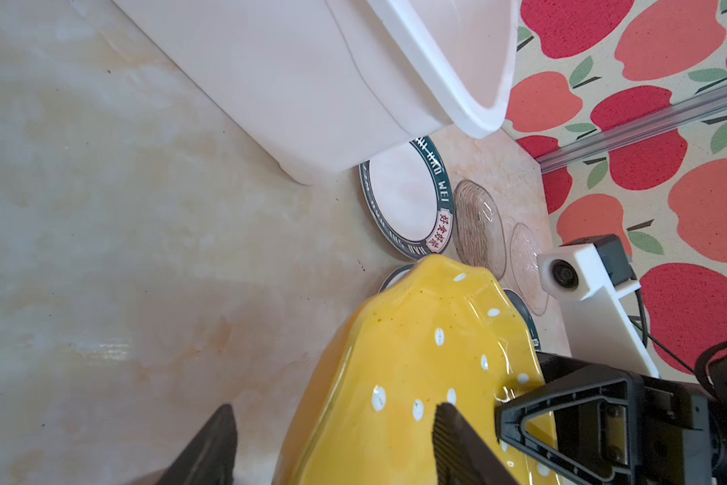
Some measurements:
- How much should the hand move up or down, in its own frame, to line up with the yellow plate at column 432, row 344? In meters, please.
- 0.032 m down.
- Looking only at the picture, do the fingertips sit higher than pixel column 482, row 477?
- Yes.
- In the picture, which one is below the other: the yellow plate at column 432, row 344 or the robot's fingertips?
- The robot's fingertips.
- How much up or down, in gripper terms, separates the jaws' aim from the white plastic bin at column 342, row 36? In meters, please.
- 0.091 m up.
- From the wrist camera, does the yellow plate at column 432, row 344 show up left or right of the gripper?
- Right.
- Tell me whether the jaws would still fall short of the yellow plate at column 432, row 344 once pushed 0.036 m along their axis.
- Yes.
